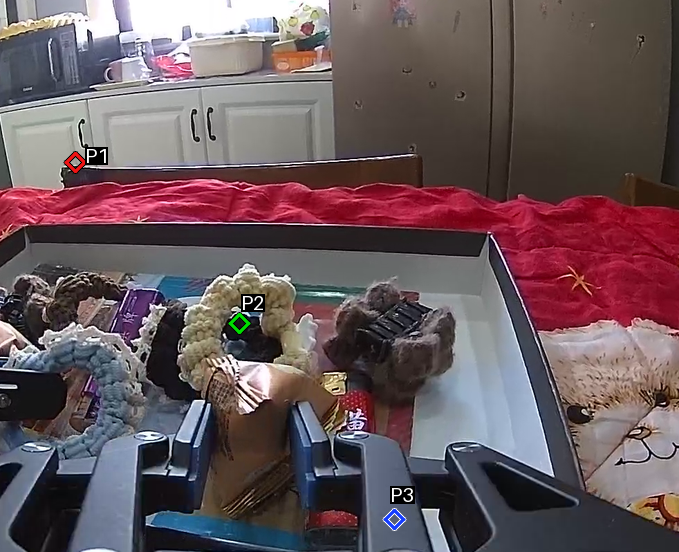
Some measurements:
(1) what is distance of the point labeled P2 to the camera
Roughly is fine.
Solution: 22 centimetres.
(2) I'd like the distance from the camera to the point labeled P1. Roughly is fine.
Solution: 173 centimetres.
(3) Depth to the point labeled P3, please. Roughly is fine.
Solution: 7 centimetres.
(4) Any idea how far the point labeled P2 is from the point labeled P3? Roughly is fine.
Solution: 17 centimetres.
